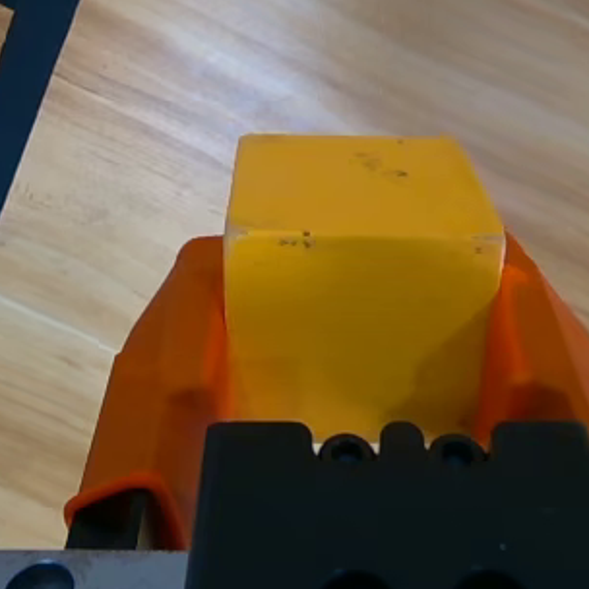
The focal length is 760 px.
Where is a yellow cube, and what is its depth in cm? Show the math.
Pixel: (365, 241)
Edge pixels: (225, 287), (496, 287)
Size in the image = 496 - 225 = 271 px
Real size ~ 4.2 cm
Distance from the camera = focal length * real size / size in the image = 760 * 4.2 / 271 = 11.8 cm
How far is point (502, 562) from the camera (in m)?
0.068
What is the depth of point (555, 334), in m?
0.111
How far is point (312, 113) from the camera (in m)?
0.274
